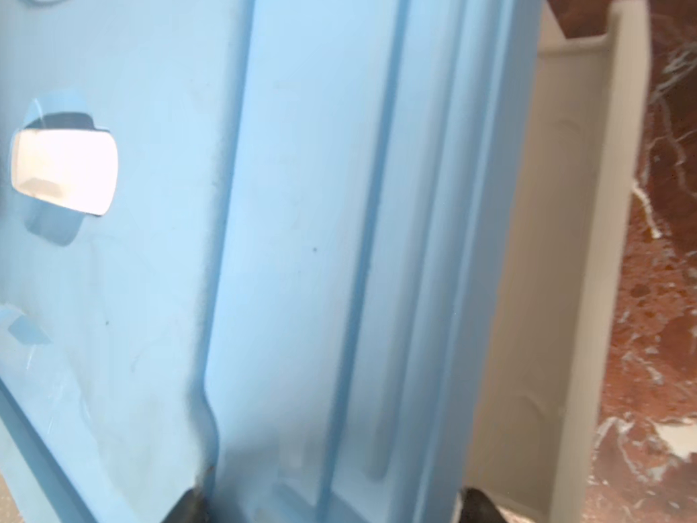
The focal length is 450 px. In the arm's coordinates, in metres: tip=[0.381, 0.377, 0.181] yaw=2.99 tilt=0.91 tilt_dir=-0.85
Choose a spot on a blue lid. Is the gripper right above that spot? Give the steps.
Blue lid: at (270, 12)
Going straight down, the gripper lands at: (322, 508)
Offset right in the image ≈ 0.000 m
Offset up in the image ≈ 0.094 m
Image right, in the arm's axes = (cos(yaw), sin(yaw)) = (cos(2.99), sin(2.99)) = (-0.989, 0.151)
Image up, in the arm's axes = (-sin(yaw), cos(yaw)) = (-0.151, -0.989)
Move = offset right × image right + offset up × image up = 0.000 × (-0.989, 0.151) + 0.094 × (-0.151, -0.989) = (-0.014, -0.093) m
Target = tip + move = (0.381, 0.377) + (-0.014, -0.093) = (0.367, 0.284) m
Length of the move = √((-0.014)² + (-0.093)²) = 0.094 m
Lined up (within 0.02 m)? 0.094 ≥ 0.02, so no
